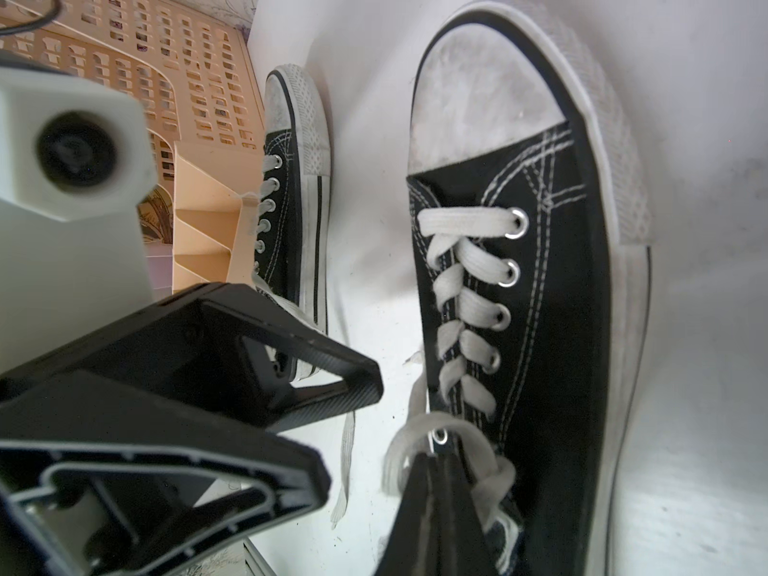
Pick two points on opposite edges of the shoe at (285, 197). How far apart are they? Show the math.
Real size: about 5.5 cm
Opposite edges: (260, 197), (329, 199)
Size in the image = sqrt((329 - 260)^2 + (199 - 197)^2) = 69 px
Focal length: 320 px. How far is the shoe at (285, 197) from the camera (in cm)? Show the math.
Depth = focal length * real size / size in the image = 320 * 5.5 / 69 = 25.5 cm
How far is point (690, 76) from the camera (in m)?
0.092
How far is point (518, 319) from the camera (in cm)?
11.3
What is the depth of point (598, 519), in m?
0.105
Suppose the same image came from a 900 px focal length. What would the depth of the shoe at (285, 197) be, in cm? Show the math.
Depth = focal length * real size / size in the image = 900 * 5.5 / 69 = 71.7 cm
